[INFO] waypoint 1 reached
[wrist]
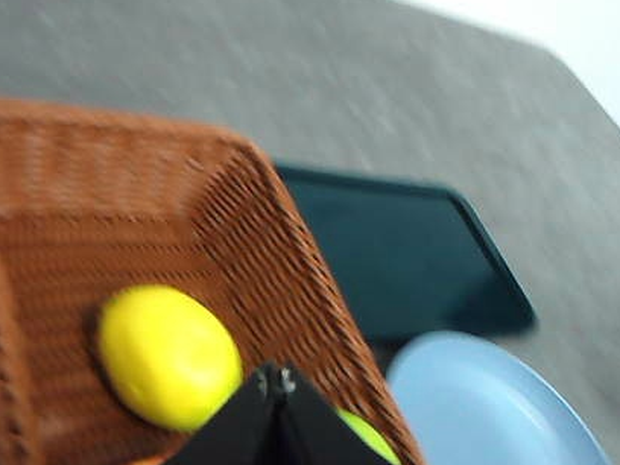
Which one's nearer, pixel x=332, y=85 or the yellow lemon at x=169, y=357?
yellow lemon at x=169, y=357
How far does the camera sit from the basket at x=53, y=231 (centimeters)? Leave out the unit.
37.7
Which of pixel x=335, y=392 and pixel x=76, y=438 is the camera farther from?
pixel x=335, y=392
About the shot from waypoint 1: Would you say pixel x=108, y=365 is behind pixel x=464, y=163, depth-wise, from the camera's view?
No.
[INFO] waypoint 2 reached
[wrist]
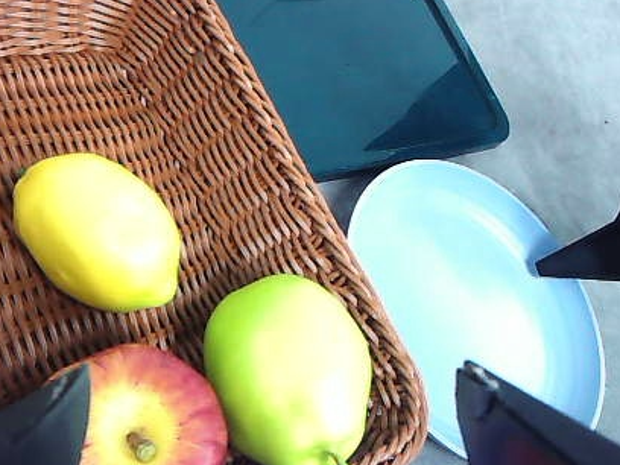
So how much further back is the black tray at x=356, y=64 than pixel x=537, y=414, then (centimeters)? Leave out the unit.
40.3
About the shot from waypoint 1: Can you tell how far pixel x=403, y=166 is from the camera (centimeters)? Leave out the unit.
65.1
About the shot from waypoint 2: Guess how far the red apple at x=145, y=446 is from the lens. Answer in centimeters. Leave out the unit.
23.1
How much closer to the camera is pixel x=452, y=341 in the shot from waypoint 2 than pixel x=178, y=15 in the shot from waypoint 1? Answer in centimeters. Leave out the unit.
18.5
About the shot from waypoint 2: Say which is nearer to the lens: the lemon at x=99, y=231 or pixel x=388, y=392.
lemon at x=99, y=231
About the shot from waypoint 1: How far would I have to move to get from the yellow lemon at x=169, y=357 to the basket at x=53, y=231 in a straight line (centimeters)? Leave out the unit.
12.3
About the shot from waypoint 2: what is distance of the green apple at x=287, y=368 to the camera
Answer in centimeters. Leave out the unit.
26.1
